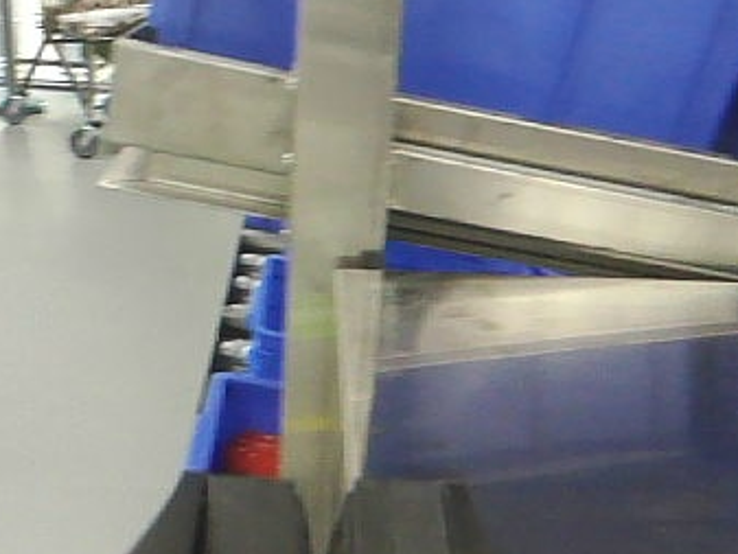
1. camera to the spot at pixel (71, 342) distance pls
about 233.9 centimeters
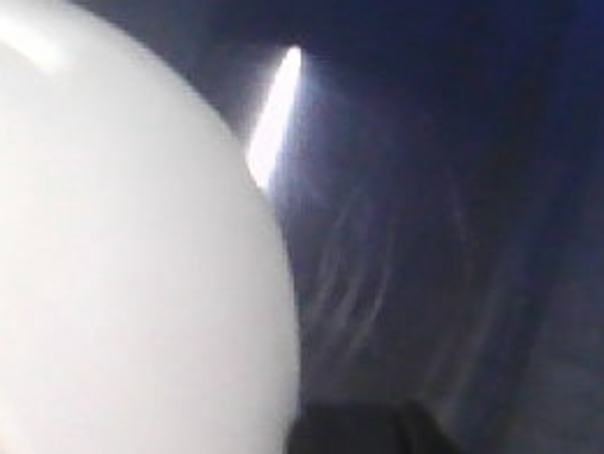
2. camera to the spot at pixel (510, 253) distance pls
about 36.8 centimeters
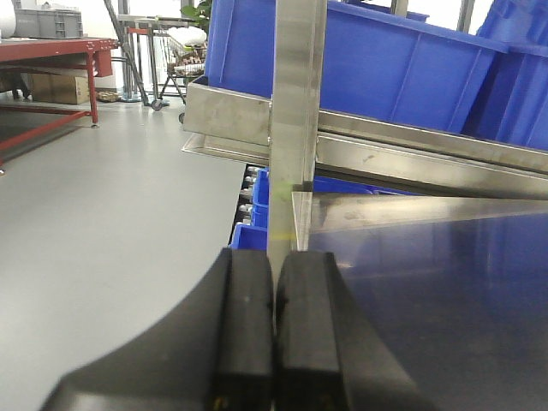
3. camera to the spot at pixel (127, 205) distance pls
about 221.4 centimeters
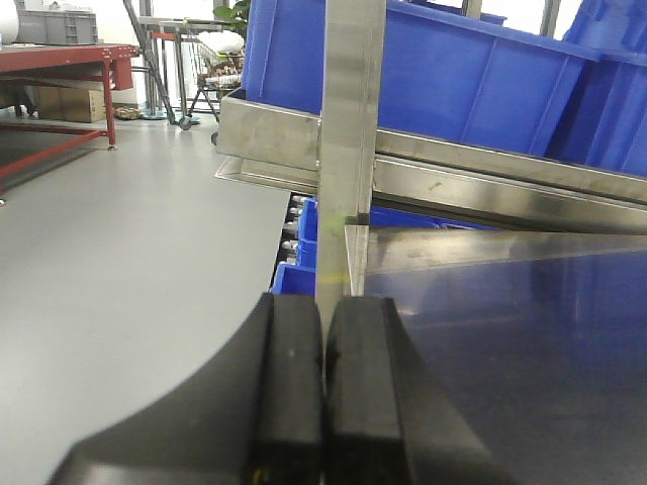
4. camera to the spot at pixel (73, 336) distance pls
about 151.9 centimeters
